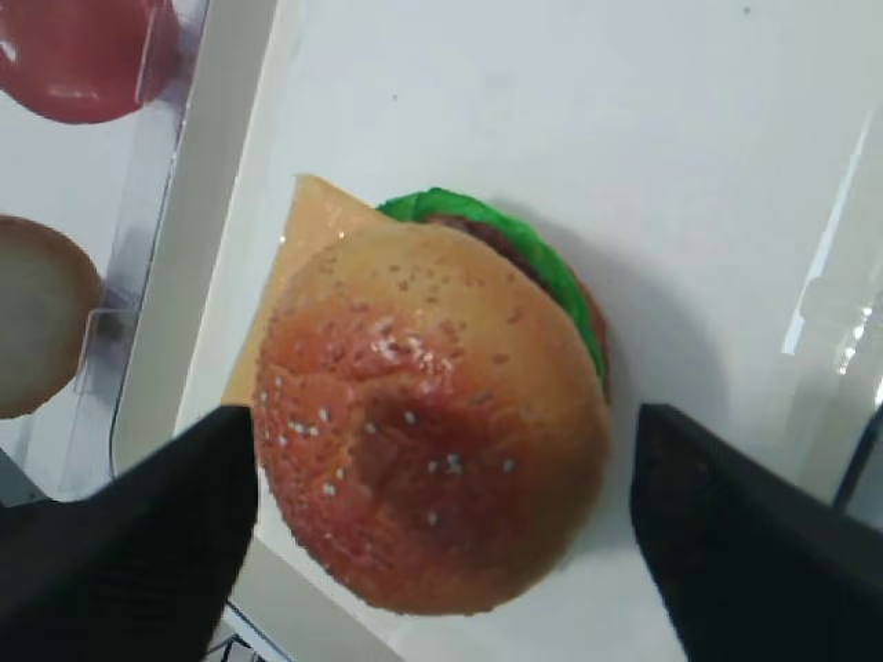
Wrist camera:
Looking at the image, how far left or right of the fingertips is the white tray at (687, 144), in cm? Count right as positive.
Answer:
7
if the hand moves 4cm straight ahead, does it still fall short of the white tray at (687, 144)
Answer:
Yes.
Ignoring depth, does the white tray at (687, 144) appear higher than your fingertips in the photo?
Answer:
Yes.
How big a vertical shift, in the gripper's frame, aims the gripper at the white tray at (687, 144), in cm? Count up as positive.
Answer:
4
